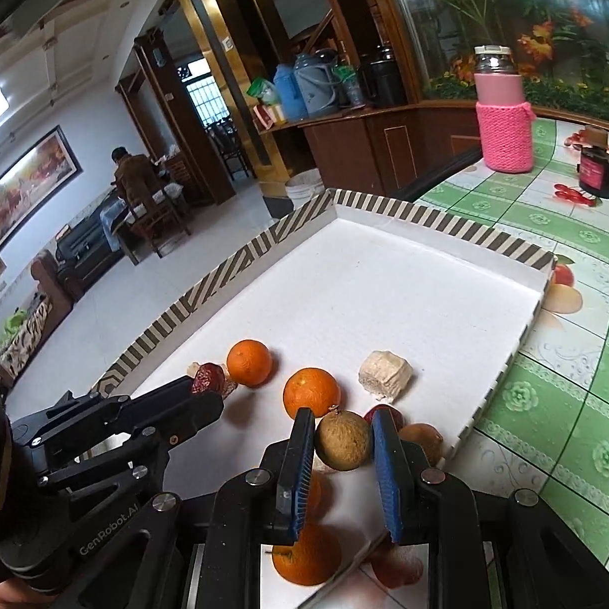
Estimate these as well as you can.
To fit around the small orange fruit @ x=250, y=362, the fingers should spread 3.0 centimeters.
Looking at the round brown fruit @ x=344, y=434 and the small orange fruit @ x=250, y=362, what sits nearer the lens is the round brown fruit.
